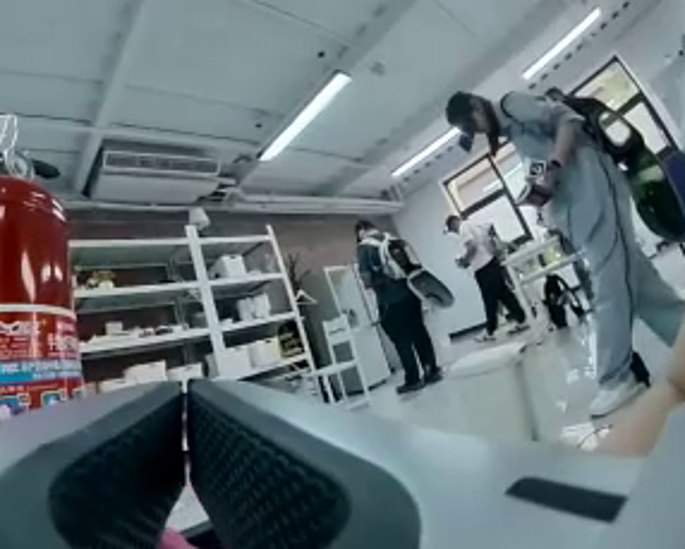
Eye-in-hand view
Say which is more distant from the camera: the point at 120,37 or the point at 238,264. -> the point at 238,264
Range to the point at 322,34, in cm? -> approximately 288 centimeters
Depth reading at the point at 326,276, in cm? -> approximately 471 centimeters
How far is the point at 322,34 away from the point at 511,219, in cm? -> approximately 501 centimeters
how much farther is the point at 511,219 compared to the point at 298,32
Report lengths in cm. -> approximately 394 centimeters
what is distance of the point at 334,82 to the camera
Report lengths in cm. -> approximately 301 centimeters
